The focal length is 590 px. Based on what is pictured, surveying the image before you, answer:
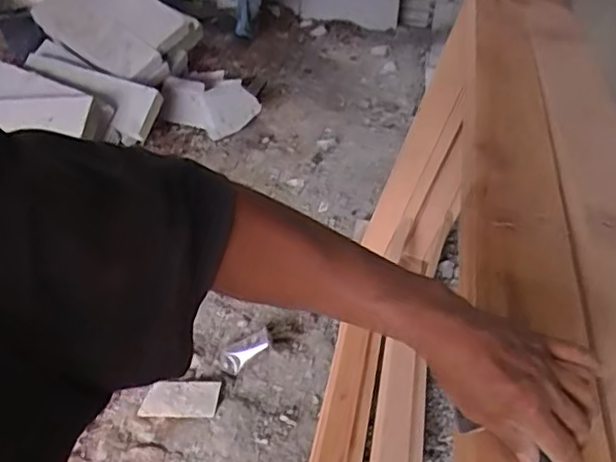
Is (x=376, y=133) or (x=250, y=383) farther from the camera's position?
(x=376, y=133)

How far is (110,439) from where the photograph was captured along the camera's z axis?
145.2 centimetres

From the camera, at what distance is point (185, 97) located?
2.627 metres

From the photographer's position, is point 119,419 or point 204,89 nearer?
point 119,419

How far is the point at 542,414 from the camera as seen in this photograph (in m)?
0.394

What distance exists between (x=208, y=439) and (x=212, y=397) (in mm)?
118

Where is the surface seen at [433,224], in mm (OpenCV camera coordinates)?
(378, -20, 1783)

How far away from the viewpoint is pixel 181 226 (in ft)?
1.135

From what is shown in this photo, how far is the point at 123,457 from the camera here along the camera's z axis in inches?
55.82

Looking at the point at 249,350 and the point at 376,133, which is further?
the point at 376,133

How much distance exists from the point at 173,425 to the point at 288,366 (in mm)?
335

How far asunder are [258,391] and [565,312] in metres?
1.127

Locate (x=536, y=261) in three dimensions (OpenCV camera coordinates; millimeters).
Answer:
(234, 31, 610)

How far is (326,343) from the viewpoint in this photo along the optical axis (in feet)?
5.427

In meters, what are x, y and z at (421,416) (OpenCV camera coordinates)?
(0.273, 0.445, 1.427)

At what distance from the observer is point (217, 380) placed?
5.228ft

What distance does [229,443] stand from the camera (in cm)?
144.5

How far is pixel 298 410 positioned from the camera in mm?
1515

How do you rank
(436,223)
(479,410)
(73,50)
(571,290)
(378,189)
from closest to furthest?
(479,410) → (571,290) → (436,223) → (378,189) → (73,50)

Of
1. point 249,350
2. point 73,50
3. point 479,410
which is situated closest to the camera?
point 479,410

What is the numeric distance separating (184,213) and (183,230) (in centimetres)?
1.1

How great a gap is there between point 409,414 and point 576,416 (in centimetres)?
106.8

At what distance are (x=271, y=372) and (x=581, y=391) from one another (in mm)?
1260
